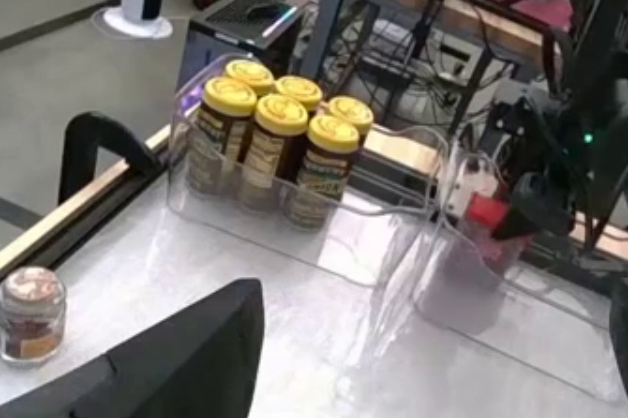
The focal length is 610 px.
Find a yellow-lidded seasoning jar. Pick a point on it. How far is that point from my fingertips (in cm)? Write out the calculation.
Where the fingertips would meet: at (444, 309), depth ≈ 11.0 cm
Yellow-lidded seasoning jar: at (282, 117), depth ≈ 55.9 cm
Forward = object depth - fingertip depth = 55.9 - 11.0 = 44.9 cm
Right of the fingertips ≈ -10.8 cm
Down from the fingertips ≈ -9.9 cm
Distance = √(forward² + right² + down²) = √(44.9² + (-10.8)² + (-9.9)²) = 47.2 cm
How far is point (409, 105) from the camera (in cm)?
277.7
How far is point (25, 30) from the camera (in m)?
2.454
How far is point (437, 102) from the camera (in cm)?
288.7
